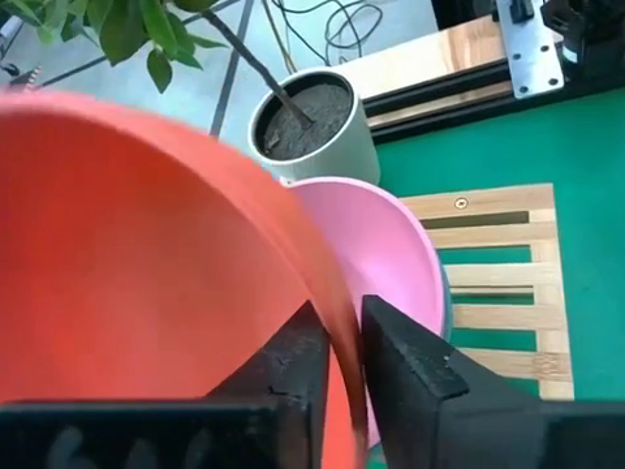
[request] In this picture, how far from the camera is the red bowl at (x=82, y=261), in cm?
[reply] 15.3 cm
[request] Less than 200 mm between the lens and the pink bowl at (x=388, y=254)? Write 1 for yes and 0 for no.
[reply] 0
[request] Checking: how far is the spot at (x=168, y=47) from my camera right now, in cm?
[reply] 27.3 cm
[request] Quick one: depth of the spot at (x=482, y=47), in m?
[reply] 0.561 m
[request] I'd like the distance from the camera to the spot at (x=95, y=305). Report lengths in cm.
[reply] 15.9 cm
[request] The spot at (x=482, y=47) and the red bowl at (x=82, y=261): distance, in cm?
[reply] 57.3 cm
